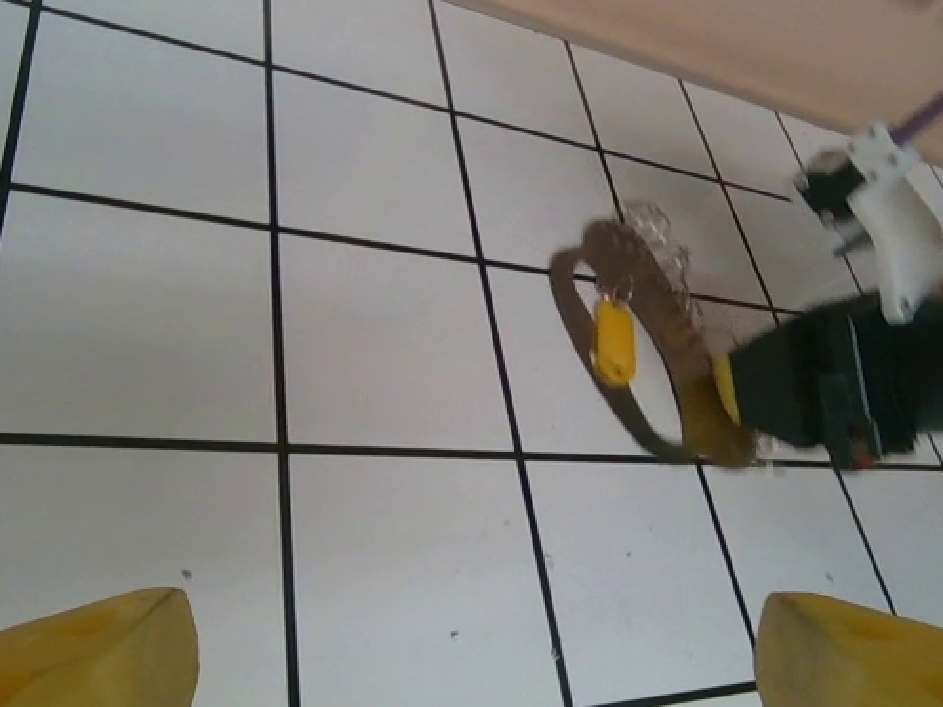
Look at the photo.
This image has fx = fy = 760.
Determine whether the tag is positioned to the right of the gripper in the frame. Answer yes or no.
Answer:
yes
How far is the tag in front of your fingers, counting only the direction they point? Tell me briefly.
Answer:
Approximately 0.282 metres.
